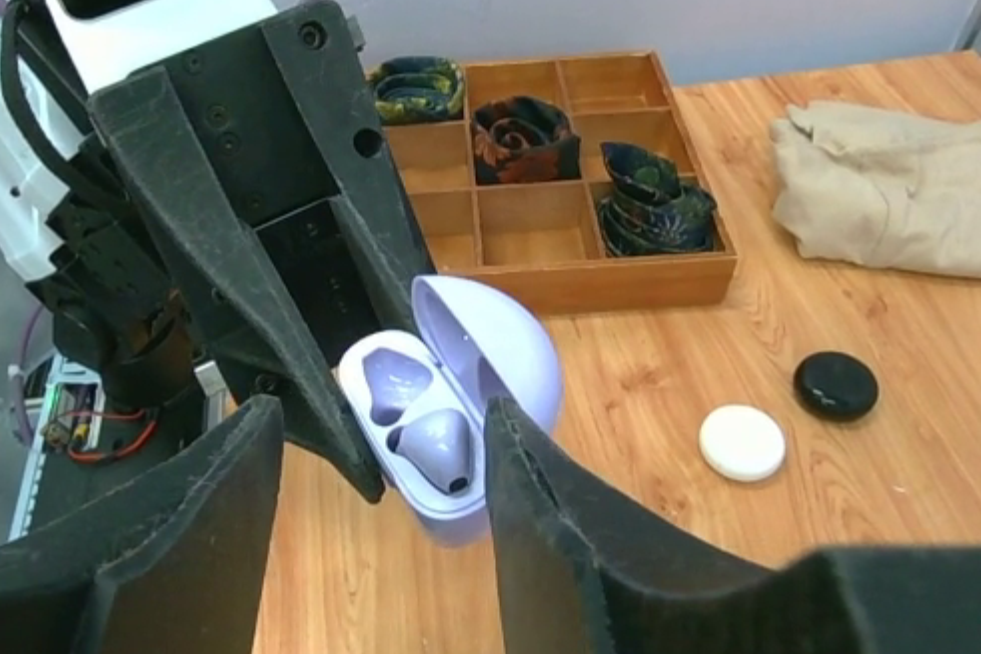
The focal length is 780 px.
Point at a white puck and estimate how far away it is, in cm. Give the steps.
Location: (744, 441)
Opposite edges: (700, 444), (784, 444)
Apparent span = 784 − 700 = 84 px
Physical span ≈ 4.8 cm
Distance = focal length × physical span / apparent span = 780 × 4.8 / 84 = 44.6 cm
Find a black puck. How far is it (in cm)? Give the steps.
Location: (836, 385)
Opposite edges: (796, 387), (878, 387)
Apparent span = 878 − 796 = 82 px
Physical span ≈ 4.8 cm
Distance = focal length × physical span / apparent span = 780 × 4.8 / 82 = 45.7 cm
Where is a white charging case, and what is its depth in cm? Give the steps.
Location: (486, 349)
Opposite edges: (385, 474), (532, 319)
Apparent span = √((532 − 385)² + (474 − 319)²) = 214 px
Physical span ≈ 4.2 cm
Distance = focal length × physical span / apparent span = 780 × 4.2 / 214 = 15.3 cm
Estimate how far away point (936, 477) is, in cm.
46.1
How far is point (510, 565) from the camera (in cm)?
11.4
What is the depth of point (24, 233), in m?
0.403
